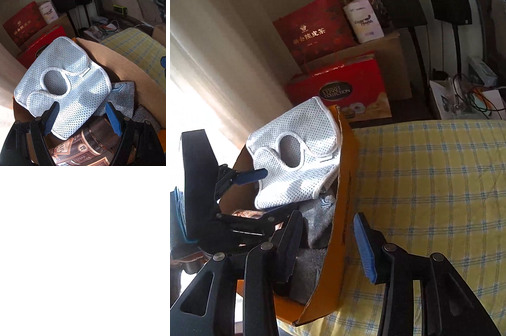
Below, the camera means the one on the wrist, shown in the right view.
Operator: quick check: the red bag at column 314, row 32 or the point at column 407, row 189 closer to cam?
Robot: The point at column 407, row 189
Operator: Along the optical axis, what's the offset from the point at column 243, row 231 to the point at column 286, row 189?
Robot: About 4.3 inches
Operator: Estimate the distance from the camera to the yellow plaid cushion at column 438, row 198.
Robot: About 7.9 inches
